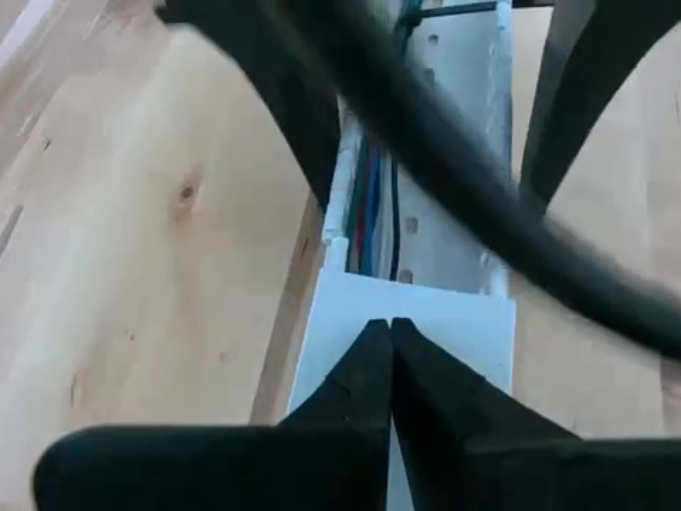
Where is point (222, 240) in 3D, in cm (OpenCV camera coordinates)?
(-3.7, -0.5, 14.4)

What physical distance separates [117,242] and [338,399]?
4.28 inches

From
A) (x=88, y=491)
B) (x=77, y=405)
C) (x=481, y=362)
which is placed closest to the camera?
(x=88, y=491)

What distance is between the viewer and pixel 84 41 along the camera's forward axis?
17.5 centimetres

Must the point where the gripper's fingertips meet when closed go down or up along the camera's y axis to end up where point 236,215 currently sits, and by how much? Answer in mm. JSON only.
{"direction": "up", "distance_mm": 32}

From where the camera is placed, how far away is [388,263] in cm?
11.0

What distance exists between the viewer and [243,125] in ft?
0.517

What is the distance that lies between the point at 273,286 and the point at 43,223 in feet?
0.262

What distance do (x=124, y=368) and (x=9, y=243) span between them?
0.196 feet

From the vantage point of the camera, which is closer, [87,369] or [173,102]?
[87,369]

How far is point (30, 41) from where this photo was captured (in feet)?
0.579

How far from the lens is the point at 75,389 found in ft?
0.427

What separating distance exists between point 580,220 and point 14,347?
0.572 feet

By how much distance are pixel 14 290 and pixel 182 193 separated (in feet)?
0.193

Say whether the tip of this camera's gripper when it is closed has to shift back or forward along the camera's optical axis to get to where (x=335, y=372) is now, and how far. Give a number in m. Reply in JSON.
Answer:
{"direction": "back", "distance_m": 0.032}

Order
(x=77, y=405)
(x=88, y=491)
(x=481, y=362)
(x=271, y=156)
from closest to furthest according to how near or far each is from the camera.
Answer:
(x=88, y=491) < (x=481, y=362) < (x=77, y=405) < (x=271, y=156)

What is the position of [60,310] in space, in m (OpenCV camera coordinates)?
(-0.085, 0.017, 0.139)

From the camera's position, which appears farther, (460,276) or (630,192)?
(630,192)

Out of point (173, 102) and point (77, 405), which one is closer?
point (77, 405)

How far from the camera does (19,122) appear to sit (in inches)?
6.45

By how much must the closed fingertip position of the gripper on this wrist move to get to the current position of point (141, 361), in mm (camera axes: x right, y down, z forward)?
(-69, 12, 23)

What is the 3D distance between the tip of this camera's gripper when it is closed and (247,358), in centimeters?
4.5

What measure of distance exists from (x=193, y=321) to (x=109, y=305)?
2.7 centimetres

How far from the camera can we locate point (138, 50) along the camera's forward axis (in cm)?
17.2

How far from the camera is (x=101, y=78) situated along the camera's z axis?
168 mm

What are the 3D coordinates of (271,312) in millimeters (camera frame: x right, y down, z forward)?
(-20, 17, 135)

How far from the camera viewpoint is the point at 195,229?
0.478 feet
